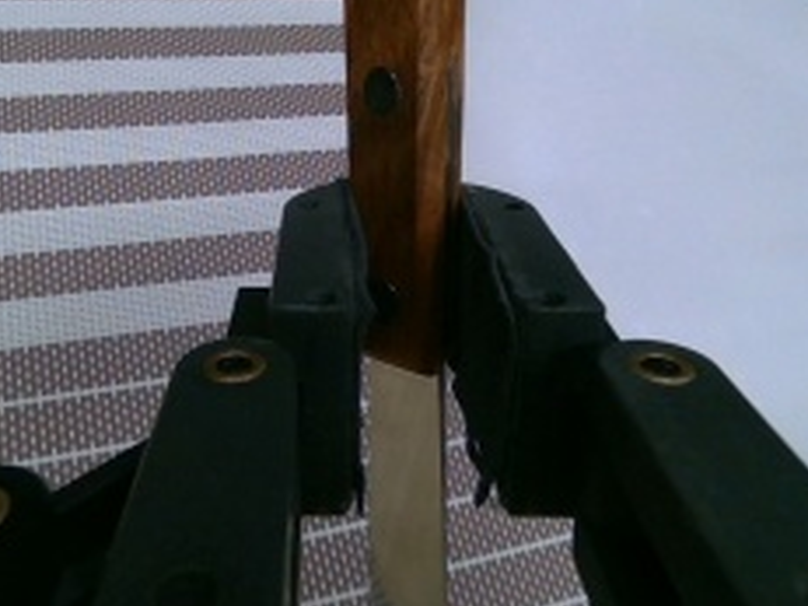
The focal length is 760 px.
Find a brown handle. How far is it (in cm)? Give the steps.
Location: (410, 134)
Opposite edges: (348, 84), (459, 84)
Span in the image = 459 - 348 = 111 px
Real span ≈ 1.4 cm
Depth = focal length × real span / span in the image = 760 × 1.4 / 111 = 9.6 cm
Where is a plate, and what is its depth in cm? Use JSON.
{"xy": [757, 176], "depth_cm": 23.6}
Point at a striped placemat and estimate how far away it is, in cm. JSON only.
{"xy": [148, 8], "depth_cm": 21.8}
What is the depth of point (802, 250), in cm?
22.6
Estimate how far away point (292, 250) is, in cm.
8.8
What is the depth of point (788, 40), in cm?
26.4
